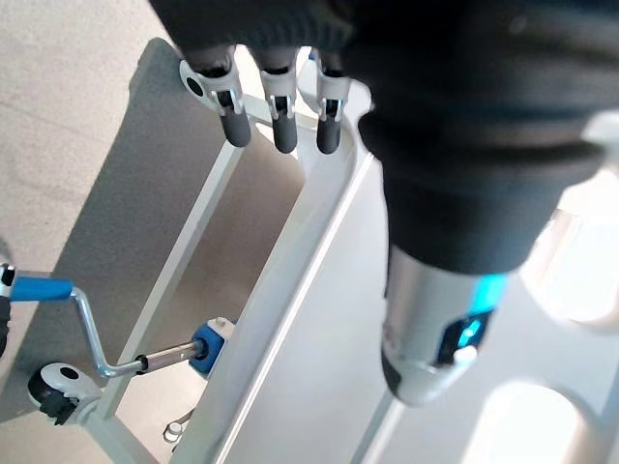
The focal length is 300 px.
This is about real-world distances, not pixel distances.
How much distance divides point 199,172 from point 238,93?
2.176 ft

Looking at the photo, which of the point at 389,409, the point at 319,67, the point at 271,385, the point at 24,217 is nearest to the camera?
the point at 319,67

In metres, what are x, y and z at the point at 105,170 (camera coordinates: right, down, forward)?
(-0.401, -0.150, 0.575)

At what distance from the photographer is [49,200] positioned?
1.718 ft

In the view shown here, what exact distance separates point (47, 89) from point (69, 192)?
17.0 cm

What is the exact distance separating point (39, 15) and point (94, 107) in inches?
5.43

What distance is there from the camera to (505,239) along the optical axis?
62mm

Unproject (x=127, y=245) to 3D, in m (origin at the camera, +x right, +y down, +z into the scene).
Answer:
(-0.419, -0.010, 0.669)

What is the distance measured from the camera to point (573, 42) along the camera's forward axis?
43mm

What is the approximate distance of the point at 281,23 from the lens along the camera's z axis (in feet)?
0.202

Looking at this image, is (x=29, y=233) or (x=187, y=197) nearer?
(x=29, y=233)

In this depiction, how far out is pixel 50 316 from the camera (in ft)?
1.948

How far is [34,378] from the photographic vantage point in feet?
1.761

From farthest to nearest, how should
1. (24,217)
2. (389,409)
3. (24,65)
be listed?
(24,217)
(24,65)
(389,409)

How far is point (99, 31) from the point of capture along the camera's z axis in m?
0.474

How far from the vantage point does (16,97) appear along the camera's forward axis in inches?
17.05

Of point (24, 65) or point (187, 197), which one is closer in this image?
point (24, 65)

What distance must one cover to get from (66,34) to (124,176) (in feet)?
0.785

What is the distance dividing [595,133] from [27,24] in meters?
0.642

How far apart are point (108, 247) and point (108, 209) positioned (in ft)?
0.281

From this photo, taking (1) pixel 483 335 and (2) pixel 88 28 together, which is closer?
(1) pixel 483 335

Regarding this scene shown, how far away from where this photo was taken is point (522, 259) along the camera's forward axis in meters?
0.067

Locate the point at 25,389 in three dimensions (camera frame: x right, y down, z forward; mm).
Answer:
(-591, 283, 603)
